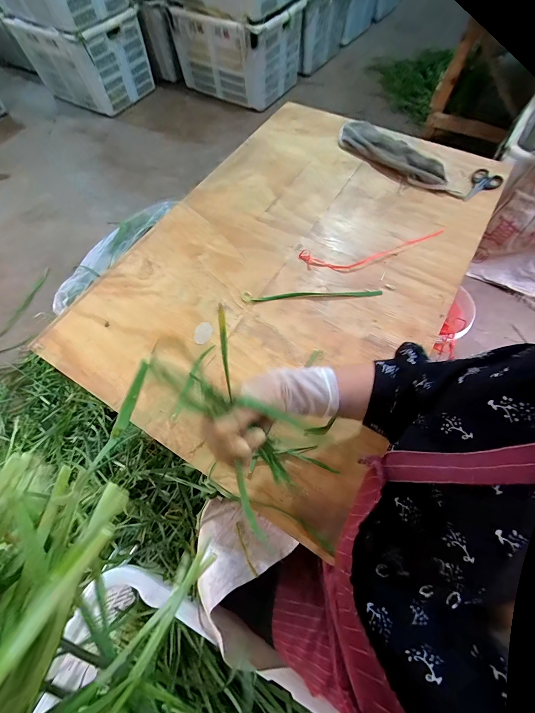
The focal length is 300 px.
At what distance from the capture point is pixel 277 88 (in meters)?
1.884

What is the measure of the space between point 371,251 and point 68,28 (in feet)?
7.010

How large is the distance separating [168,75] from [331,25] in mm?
1094

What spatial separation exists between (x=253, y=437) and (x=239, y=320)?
300mm

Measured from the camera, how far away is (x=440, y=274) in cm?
58.0

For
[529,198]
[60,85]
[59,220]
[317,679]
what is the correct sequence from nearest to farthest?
1. [317,679]
2. [529,198]
3. [59,220]
4. [60,85]

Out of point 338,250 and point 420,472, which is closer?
point 420,472

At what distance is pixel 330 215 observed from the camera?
0.669 meters

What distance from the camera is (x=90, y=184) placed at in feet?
5.534

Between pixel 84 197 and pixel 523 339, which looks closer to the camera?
pixel 523 339

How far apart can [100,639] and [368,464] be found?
24.0 cm

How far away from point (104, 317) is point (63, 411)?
579mm

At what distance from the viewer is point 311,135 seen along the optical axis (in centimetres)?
82.8

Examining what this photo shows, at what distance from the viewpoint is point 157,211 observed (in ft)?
2.771

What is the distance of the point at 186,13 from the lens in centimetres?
160.7

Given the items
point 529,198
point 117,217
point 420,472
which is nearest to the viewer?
point 420,472

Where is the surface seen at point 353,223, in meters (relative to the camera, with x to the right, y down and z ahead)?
(0.186, -0.287, 0.646)

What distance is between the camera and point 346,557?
9.29 inches

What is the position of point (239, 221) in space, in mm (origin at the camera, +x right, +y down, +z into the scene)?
(-61, -296, 656)

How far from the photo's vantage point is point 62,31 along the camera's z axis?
1.566 m

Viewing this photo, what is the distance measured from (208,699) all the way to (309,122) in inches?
51.64

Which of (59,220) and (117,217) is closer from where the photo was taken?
(59,220)

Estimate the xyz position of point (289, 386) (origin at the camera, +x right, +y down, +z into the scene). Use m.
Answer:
(0.025, 0.034, 0.339)
